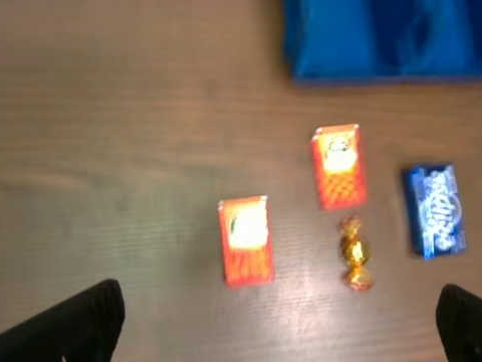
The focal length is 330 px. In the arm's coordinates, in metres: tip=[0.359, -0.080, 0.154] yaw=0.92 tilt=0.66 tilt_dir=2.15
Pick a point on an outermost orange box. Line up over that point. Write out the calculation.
Outermost orange box: pixel (247, 239)
Going straight down, the gripper lands at: (234, 257)
Gap right in the image ≈ 0.010 m
Gap up in the image ≈ 0.014 m
Image right, in the arm's axes = (cos(yaw), sin(yaw)) = (cos(0.92), sin(0.92)) = (0.606, 0.796)
Image up, in the arm's axes = (-sin(yaw), cos(yaw)) = (-0.796, 0.606)
Move = gap right · image right + gap up · image up = 0.010 · (0.606, 0.796) + 0.014 · (-0.796, 0.606) = (-0.005, 0.016) m
Target = tip + move = (0.359, -0.080) + (-0.005, 0.016) = (0.354, -0.064) m
Length of the move = √((-0.005)² + 0.016²) = 0.017 m
Lined up already (within 0.02 m)? 0.017 < 0.02, so yes
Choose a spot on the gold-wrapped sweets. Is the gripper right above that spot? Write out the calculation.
Gold-wrapped sweets: pixel (357, 254)
Going straight down, the gripper lands at: (234, 257)
Gap right in the image ≈ 0.101 m
Gap up in the image ≈ 0.003 m
Image right, in the arm's axes = (cos(yaw), sin(yaw)) = (cos(0.92), sin(0.92)) = (0.606, 0.796)
Image up, in the arm's axes = (-sin(yaw), cos(yaw)) = (-0.796, 0.606)
Move = gap right · image right + gap up · image up = 0.101 · (0.606, 0.796) + 0.003 · (-0.796, 0.606) = (0.059, 0.082) m
Target = tip + move = (0.359, -0.080) + (0.059, 0.082) = (0.418, 0.002) m
Length of the move = √(0.059² + 0.082²) = 0.101 m
Lined up (within 0.02 m)? 0.101 ≥ 0.02, so no
